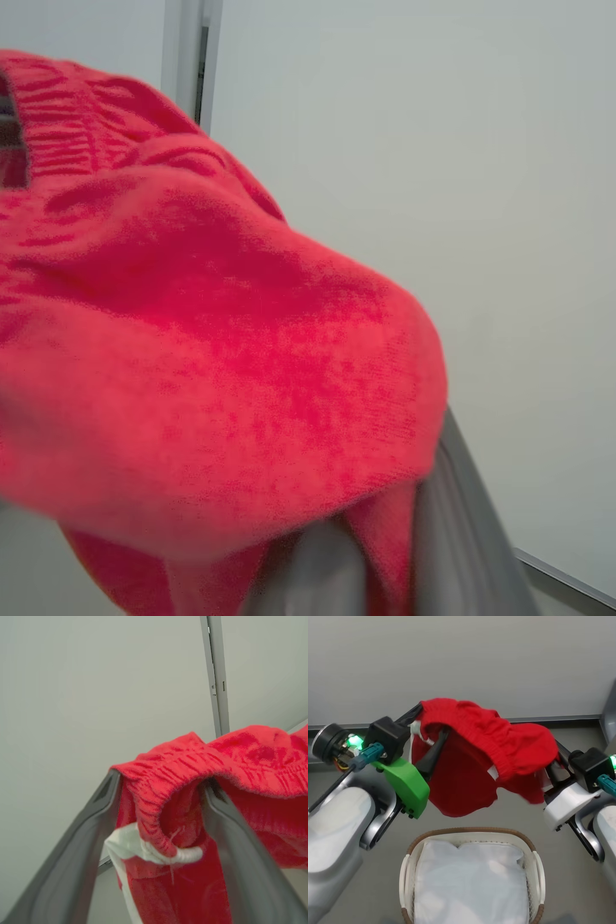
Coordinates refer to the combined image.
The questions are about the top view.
How far into the scene is the surface at <314, 131>, counting from the camera?

The surface at <314, 131> is at a depth of 26.3 inches.

For this image, determine the depth of the surface at <607, 262>.

The camera sees the surface at <607, 262> at a depth of 19.1 inches.

Which is closer to where the photo was taken from, the surface at <610, 147> or the surface at <316, 166>?

Measured from the camera, the closer of the surface at <610, 147> and the surface at <316, 166> is the surface at <610, 147>.

From where this photo was taken, how far away is the surface at <527, 88>?

The surface at <527, 88> lies at roughly 19.2 inches from the camera.

